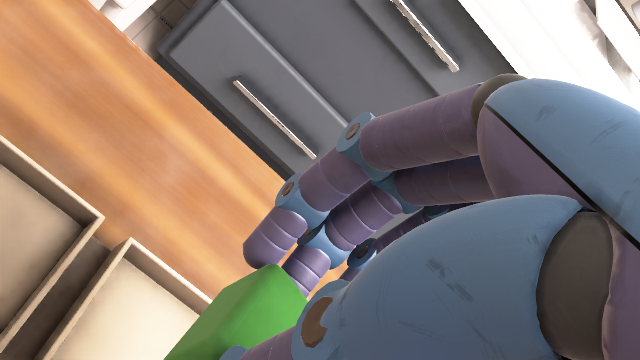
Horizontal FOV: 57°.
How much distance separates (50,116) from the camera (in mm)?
318

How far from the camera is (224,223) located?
1.215 ft

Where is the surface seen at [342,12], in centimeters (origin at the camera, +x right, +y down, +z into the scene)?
(4.5, -33.2, 116.8)

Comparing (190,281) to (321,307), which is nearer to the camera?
(321,307)

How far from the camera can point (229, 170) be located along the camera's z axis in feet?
1.28

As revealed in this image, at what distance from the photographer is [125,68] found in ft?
1.20

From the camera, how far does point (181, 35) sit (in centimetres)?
132.4

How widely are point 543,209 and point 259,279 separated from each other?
0.11m

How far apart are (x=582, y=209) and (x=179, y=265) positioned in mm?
276

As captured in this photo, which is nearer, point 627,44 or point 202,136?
point 202,136

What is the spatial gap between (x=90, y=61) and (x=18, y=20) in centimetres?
4.3

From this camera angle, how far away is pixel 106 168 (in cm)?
32.9

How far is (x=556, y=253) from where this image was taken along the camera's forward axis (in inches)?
3.29

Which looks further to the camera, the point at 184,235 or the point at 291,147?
the point at 291,147

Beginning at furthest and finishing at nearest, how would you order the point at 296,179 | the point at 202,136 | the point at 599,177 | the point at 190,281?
the point at 202,136
the point at 190,281
the point at 296,179
the point at 599,177

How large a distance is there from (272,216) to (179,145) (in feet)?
0.63

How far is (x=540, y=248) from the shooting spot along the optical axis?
84 millimetres

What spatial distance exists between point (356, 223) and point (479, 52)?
3.272 ft

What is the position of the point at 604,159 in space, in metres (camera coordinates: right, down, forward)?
(0.043, -0.003, 0.090)

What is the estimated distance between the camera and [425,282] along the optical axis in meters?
0.10

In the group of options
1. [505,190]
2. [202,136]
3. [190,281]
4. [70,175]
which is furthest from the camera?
[202,136]

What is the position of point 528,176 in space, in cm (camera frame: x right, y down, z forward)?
(3.6, -0.1, 10.2)
